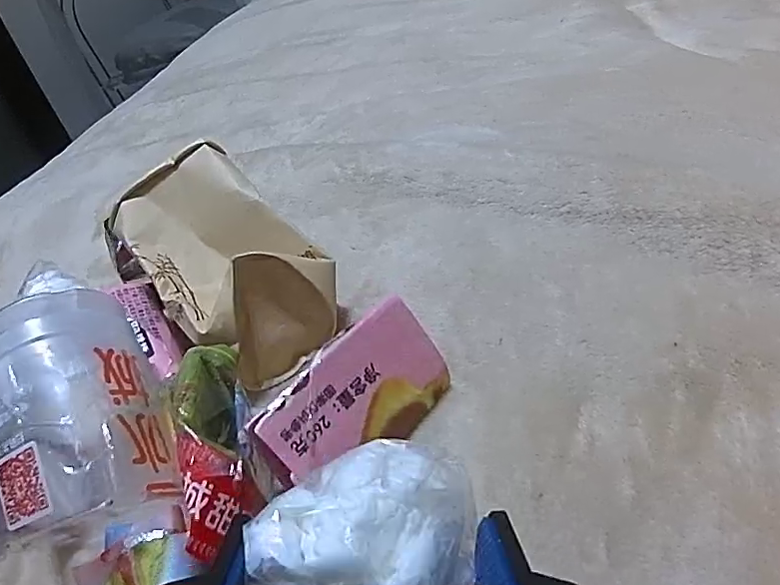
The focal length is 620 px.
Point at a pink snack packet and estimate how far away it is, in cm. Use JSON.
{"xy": [379, 379], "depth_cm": 18.3}
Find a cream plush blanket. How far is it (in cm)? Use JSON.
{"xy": [772, 226], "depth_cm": 18.8}
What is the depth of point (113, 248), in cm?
28.0
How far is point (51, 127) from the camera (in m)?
1.508
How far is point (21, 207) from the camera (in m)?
0.405
